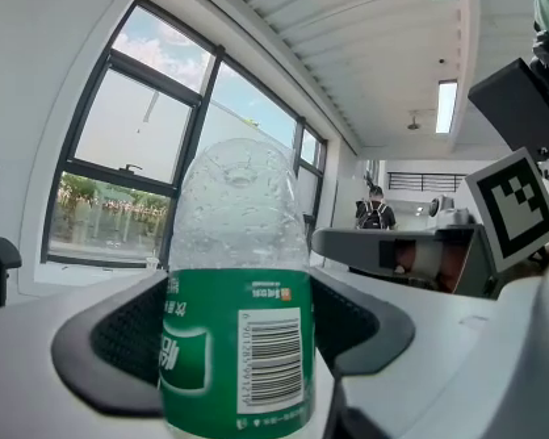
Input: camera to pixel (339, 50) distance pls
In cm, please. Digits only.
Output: 167.5
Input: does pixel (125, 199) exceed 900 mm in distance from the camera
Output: yep
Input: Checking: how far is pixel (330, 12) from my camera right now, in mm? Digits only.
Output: 1200
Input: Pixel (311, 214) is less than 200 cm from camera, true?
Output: nope
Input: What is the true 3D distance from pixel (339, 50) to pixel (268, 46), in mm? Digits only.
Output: 802
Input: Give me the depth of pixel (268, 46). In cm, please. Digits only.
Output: 153.4
